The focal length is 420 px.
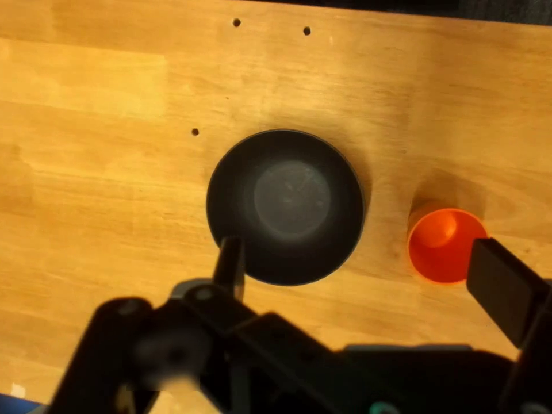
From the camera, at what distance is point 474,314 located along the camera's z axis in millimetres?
504

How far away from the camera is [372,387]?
73 millimetres

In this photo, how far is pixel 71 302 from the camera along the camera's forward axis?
2.025ft

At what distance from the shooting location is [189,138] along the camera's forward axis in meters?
0.523

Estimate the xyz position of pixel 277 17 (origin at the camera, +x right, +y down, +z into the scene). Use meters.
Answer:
(0.002, -0.211, 0.470)

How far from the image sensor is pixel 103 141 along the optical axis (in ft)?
1.798

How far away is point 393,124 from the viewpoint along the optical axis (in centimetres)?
47.2

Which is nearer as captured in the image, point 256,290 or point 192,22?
point 192,22

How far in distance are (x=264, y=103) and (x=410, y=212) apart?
21.3 cm

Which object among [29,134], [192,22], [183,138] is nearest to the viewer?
[192,22]

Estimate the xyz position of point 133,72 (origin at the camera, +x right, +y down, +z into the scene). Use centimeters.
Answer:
(-17.5, -16.4, 51.9)

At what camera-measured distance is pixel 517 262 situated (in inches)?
5.29

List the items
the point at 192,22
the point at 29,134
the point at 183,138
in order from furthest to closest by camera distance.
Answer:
the point at 29,134 > the point at 183,138 > the point at 192,22

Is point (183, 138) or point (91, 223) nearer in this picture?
point (183, 138)

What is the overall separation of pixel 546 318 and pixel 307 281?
0.377 meters

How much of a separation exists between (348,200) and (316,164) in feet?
0.192

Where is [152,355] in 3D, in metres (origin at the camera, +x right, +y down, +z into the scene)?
(-0.032, 0.038, 0.109)

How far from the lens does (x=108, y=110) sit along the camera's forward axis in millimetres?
536

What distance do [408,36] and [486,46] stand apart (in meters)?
0.079

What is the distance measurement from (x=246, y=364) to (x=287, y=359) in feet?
0.044

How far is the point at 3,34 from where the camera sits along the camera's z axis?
1.776 feet

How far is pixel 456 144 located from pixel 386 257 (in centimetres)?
15.3

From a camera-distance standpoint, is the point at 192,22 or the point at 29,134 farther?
the point at 29,134
